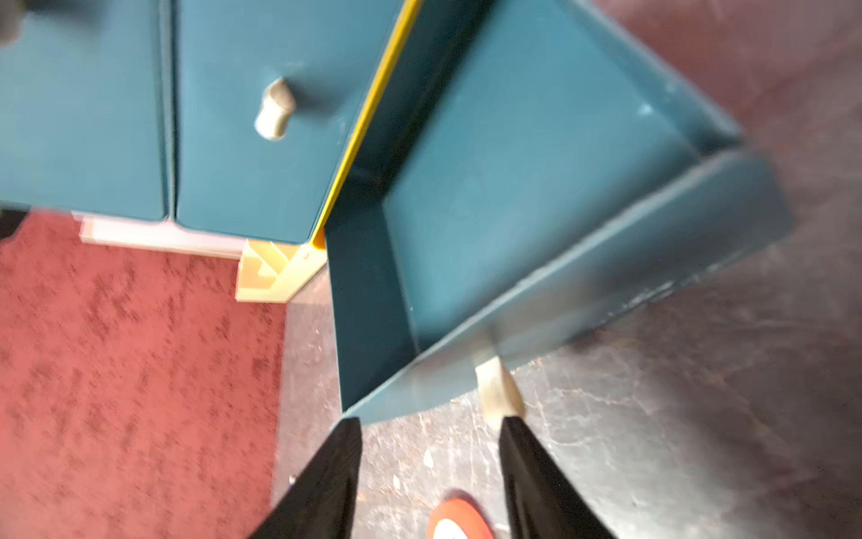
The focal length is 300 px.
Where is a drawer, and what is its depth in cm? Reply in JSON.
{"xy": [252, 186], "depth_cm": 16.3}
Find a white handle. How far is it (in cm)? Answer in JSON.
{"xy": [279, 103], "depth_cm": 12.2}
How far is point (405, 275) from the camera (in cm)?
21.9
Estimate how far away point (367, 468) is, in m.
0.27
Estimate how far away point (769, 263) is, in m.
0.08
